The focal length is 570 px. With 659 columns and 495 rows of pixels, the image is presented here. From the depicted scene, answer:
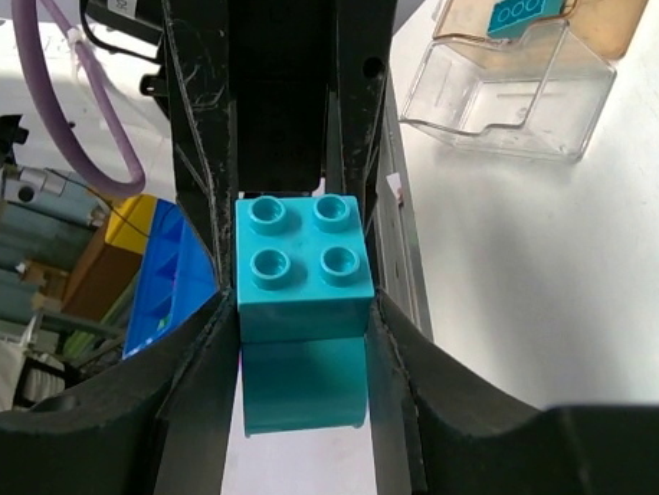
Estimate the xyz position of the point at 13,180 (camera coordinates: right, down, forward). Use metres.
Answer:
(-0.495, -0.105, 0.877)

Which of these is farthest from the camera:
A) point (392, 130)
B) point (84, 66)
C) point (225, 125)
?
point (392, 130)

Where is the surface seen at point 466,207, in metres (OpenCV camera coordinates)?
(0.120, -0.035, 0.493)

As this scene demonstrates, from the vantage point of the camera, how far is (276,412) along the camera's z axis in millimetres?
146

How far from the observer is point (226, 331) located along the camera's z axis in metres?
0.117

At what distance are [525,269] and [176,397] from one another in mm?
376

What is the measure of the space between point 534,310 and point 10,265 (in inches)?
221.46

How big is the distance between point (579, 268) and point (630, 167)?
0.074m

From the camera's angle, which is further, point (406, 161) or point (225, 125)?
point (406, 161)

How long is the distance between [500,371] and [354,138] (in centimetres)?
27.5

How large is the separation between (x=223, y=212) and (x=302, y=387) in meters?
0.066

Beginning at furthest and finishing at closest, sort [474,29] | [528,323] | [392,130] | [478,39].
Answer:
[392,130] > [474,29] > [478,39] > [528,323]

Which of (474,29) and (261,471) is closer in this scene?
(474,29)

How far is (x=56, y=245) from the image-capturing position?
17.044ft

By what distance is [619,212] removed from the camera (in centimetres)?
36.7

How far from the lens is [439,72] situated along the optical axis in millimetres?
515

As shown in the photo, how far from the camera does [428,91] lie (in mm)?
515

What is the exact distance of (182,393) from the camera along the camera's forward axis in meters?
0.082

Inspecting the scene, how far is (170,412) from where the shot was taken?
2.98 inches

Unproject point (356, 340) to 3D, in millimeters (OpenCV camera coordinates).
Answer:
(7, 23, 141)

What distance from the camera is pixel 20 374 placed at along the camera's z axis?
2203 millimetres

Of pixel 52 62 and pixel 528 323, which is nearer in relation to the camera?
pixel 52 62

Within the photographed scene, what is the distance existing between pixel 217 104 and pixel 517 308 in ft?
0.985
